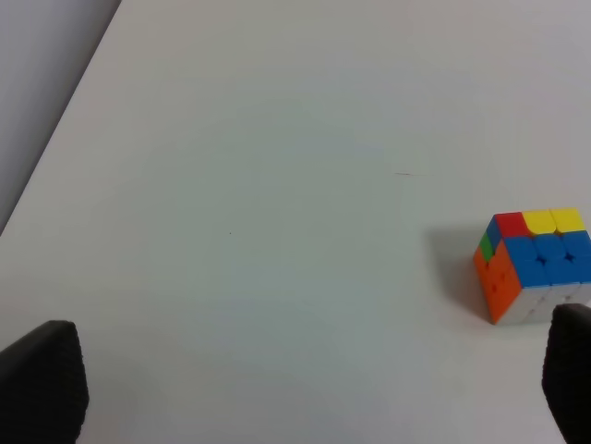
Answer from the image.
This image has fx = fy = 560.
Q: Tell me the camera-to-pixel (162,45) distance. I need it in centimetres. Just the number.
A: 53.3
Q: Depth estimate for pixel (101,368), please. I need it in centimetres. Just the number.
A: 36.8
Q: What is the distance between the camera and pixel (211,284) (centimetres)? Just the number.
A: 40.0
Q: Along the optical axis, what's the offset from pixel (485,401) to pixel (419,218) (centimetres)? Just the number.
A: 7.4
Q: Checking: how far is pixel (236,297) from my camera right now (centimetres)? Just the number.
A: 39.5
